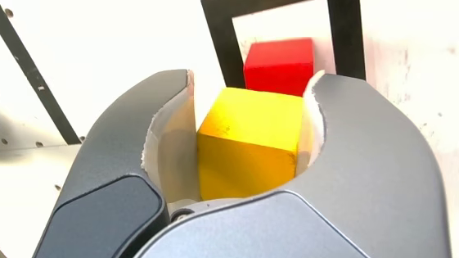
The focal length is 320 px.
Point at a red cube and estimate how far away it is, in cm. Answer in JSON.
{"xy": [277, 65], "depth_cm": 18.7}
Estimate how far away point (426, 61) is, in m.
0.199
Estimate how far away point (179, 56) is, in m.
0.247
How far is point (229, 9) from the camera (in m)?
0.218
